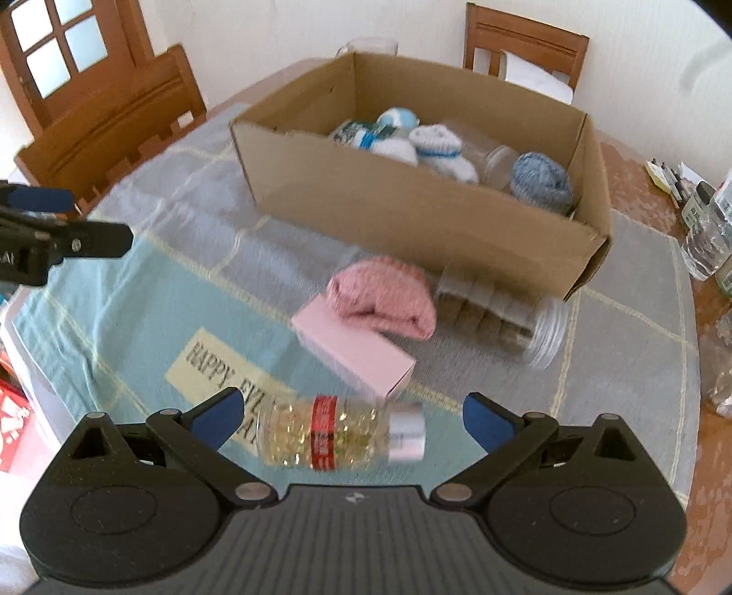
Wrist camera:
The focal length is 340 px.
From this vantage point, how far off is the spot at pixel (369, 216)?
approximately 23.7 cm

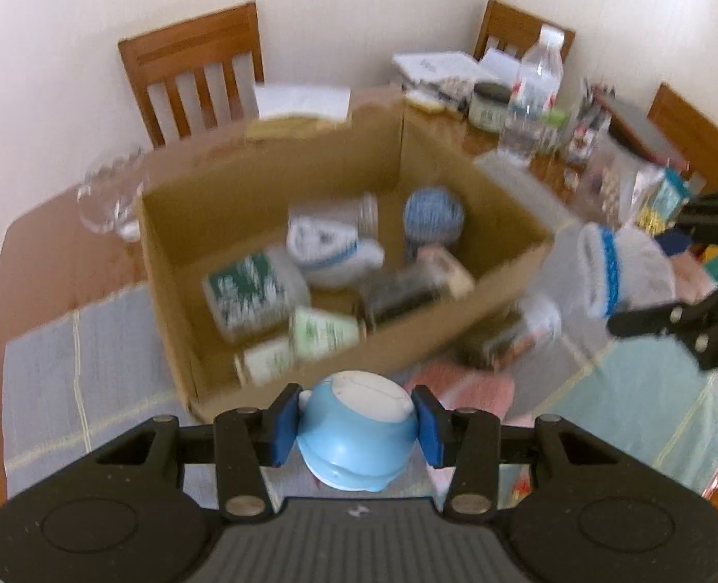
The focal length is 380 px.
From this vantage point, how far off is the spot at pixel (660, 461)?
approximately 24.7 cm

